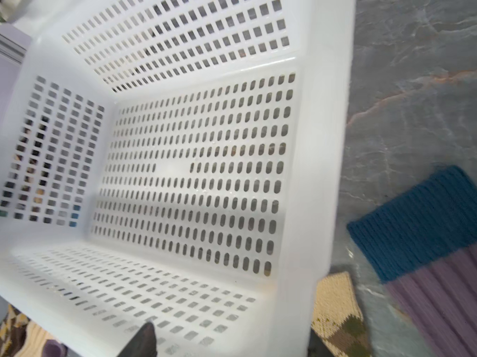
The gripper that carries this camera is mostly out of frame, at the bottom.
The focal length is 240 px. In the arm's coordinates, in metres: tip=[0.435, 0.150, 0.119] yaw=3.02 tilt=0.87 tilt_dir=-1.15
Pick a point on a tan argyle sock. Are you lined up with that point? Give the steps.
Tan argyle sock: at (339, 327)
Where the gripper would land if lowered vertically: (295, 305)
Offset right in the image: about 0.031 m
Offset up in the image: about -0.011 m
Image right, in the arm's axes = (cos(yaw), sin(yaw)) = (cos(3.02), sin(3.02)) = (-0.993, 0.121)
Image up, in the arm's axes = (-sin(yaw), cos(yaw)) = (-0.121, -0.993)
Move = offset right * image right + offset up * image up = 0.031 * (-0.993, 0.121) + (-0.011) * (-0.121, -0.993) = (-0.029, 0.015) m
Target = tip + move = (0.435, 0.150) + (-0.029, 0.015) = (0.406, 0.165) m
Distance to move = sqrt((-0.029)^2 + 0.015^2) = 0.033 m
Lined up (within 0.02 m)? 0.033 >= 0.02, so no
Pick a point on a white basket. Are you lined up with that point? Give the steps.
White basket: at (156, 210)
Where the gripper would land if lowered vertically: (295, 305)
Offset right in the image: about -0.137 m
Offset up in the image: about 0.080 m
Image right, in the arm's axes = (cos(yaw), sin(yaw)) = (cos(3.02), sin(3.02)) = (-0.993, 0.121)
Image up, in the arm's axes = (-sin(yaw), cos(yaw)) = (-0.121, -0.993)
Move = offset right * image right + offset up * image up = -0.137 * (-0.993, 0.121) + 0.080 * (-0.121, -0.993) = (0.126, -0.096) m
Target = tip + move = (0.435, 0.150) + (0.126, -0.096) = (0.561, 0.054) m
Distance to move = sqrt(0.126^2 + (-0.096)^2) = 0.158 m
Lined up (within 0.02 m)? 0.158 >= 0.02, so no
